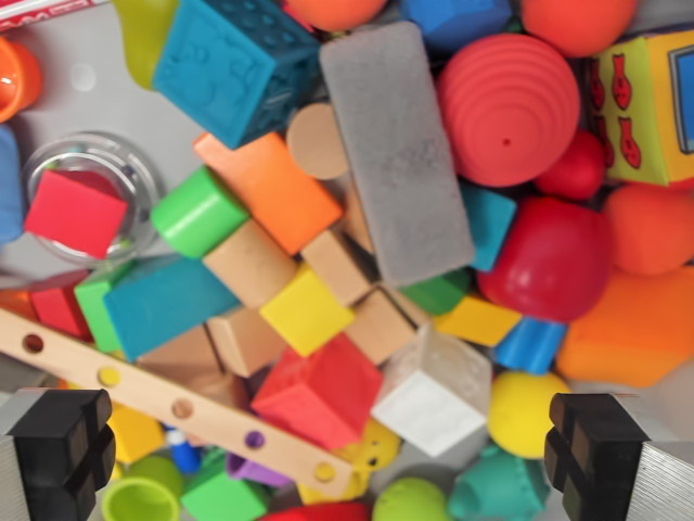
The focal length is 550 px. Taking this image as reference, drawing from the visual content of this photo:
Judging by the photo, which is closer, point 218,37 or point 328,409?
point 218,37

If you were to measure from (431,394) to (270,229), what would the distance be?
0.472 feet

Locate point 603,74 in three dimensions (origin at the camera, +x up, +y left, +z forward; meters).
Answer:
(0.106, -0.140, 0.311)

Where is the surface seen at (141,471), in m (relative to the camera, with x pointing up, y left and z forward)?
(-0.150, 0.153, 0.396)

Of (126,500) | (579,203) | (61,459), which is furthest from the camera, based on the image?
(126,500)

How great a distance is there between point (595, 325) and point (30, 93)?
36.7 centimetres

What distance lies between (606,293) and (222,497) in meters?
0.297

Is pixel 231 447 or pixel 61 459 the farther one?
pixel 231 447

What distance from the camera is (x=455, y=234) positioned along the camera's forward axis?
29.1 cm

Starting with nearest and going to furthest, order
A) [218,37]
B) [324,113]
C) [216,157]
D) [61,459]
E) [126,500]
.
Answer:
[61,459], [218,37], [324,113], [216,157], [126,500]

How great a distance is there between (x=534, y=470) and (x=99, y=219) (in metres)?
0.333

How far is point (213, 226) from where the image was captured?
33.0 cm

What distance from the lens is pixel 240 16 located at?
0.263 meters

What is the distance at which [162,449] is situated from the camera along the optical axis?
413mm

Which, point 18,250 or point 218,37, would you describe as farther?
point 18,250

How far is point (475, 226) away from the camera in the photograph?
1.039ft

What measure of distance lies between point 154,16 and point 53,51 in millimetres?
92

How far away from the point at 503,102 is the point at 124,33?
204mm

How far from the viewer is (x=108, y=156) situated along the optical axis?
0.343m

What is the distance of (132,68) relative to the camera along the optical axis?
0.308 metres

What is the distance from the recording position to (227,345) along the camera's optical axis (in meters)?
0.369

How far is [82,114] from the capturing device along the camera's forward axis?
1.119 feet

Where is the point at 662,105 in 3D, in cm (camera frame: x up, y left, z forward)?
(7.8, -15.3, 27.7)
